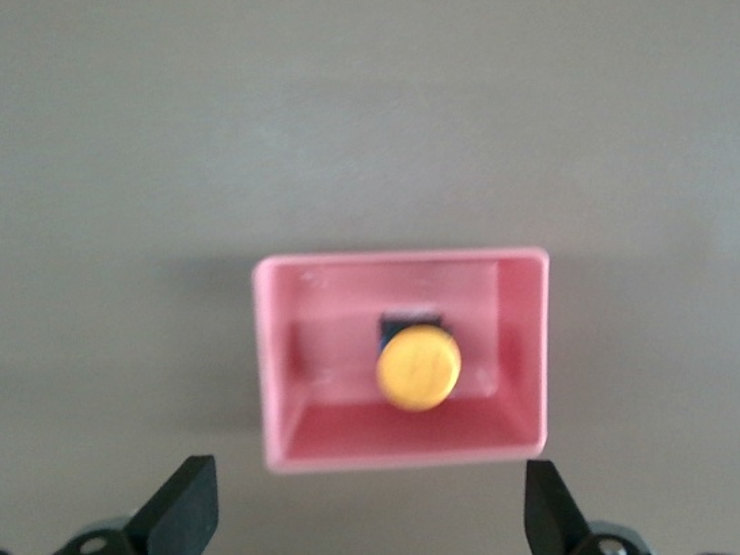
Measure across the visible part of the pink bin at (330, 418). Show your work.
Physical size ≈ 14.5 cm
Opposite edges: (261, 365), (546, 354)
Apparent size = sqrt((546 - 261)^2 + (365 - 354)^2) = 285 px
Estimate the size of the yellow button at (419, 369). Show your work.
Physical size ≈ 4.2 cm
Opposite edges: (419, 326), (419, 410)
Apparent size = 410 - 326 = 84 px
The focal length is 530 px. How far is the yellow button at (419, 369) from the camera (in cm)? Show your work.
Depth = focal length * physical size / apparent size = 530 * 4.2 / 84 = 26.5 cm
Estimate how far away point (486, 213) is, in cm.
33.1
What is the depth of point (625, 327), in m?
0.349
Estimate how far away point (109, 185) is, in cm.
30.9
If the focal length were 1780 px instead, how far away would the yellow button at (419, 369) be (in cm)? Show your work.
Depth = focal length * physical size / apparent size = 1780 * 4.2 / 84 = 89.0 cm
